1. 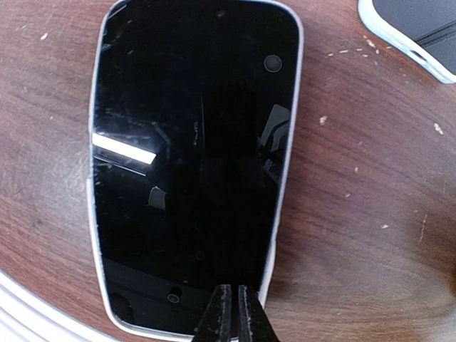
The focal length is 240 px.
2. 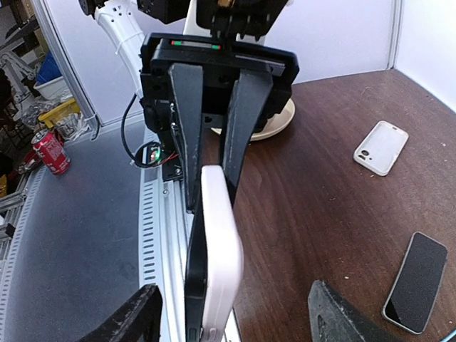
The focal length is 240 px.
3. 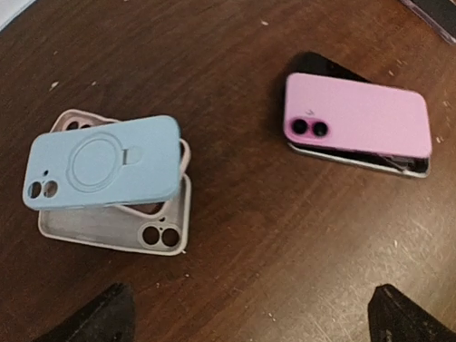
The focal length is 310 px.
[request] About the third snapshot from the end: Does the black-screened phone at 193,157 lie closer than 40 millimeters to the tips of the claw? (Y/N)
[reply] N.
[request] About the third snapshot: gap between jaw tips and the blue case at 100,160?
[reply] 195 millimeters.
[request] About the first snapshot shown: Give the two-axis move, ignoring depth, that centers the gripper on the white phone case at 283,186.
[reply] Right: 18 millimeters / up: 44 millimeters.
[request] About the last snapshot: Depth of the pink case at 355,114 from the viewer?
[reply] 264 millimeters.
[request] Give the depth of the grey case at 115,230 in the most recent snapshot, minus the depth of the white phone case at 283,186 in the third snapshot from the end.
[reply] 159 millimeters.
